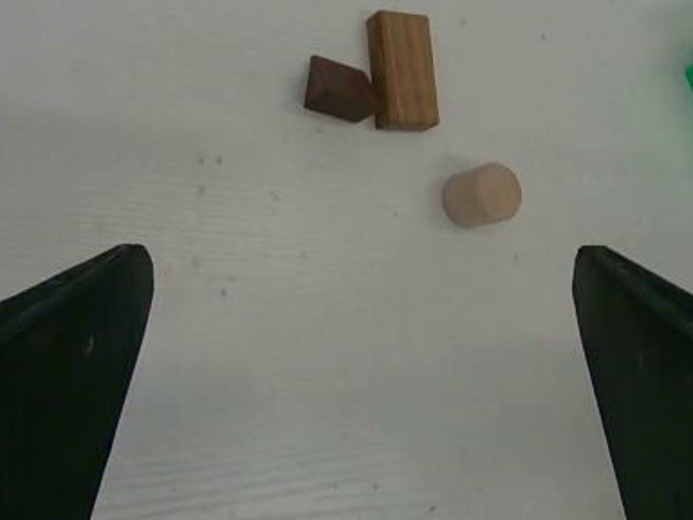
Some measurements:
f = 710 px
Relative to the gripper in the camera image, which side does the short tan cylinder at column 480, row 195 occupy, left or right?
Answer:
Right.
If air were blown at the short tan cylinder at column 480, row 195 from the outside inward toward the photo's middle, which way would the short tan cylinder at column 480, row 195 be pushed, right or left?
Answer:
Left.
